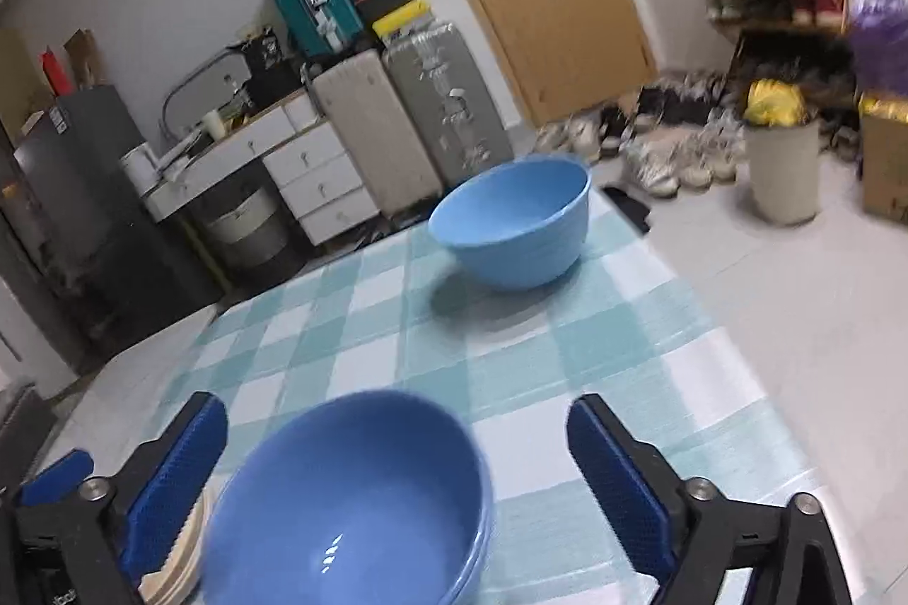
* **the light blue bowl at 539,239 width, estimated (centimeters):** 12.7
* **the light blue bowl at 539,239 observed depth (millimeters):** 335
